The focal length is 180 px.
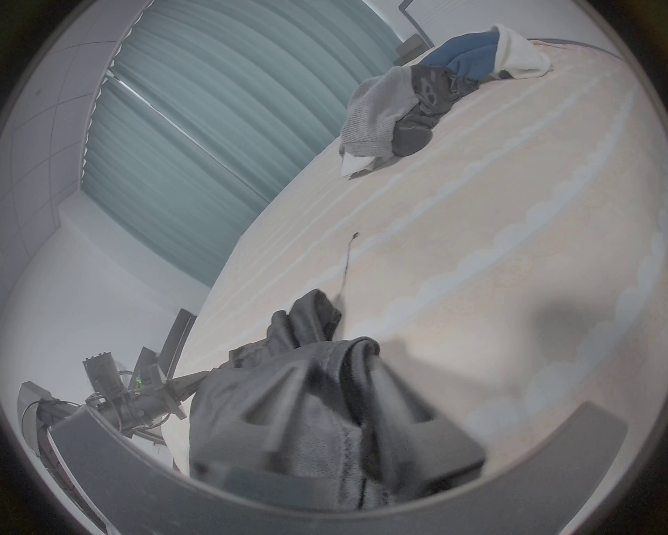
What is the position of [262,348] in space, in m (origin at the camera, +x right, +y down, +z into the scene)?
(-0.074, 0.083, 0.170)

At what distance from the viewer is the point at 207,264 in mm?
1943

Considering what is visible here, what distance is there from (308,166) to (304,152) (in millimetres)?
404

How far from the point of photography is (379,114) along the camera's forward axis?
0.661 ft

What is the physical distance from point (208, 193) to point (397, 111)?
1.782 metres

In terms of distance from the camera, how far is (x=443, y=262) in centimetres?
10.8

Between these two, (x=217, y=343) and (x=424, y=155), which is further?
(x=217, y=343)

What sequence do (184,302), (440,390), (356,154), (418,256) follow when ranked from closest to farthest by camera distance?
(440,390)
(418,256)
(356,154)
(184,302)

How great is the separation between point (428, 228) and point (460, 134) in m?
0.160

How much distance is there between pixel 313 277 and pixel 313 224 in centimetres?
13.7

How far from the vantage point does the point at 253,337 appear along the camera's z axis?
0.235m

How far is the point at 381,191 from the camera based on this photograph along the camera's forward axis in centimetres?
21.5

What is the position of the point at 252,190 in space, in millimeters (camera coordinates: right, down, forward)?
(-714, -680, 1429)

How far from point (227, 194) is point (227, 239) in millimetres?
509

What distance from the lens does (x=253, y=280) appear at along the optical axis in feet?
1.267

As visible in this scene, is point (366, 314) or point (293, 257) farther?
point (293, 257)

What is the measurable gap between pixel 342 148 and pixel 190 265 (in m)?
2.426

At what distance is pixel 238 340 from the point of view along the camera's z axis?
272 millimetres

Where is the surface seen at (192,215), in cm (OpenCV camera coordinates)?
(-143.7, -53.2, 150.4)

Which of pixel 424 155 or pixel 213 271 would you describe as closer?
pixel 424 155

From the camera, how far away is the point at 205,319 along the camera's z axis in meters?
0.641

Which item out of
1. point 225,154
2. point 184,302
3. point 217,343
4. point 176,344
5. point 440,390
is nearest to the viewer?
point 440,390

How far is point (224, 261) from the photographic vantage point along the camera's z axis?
6.290ft
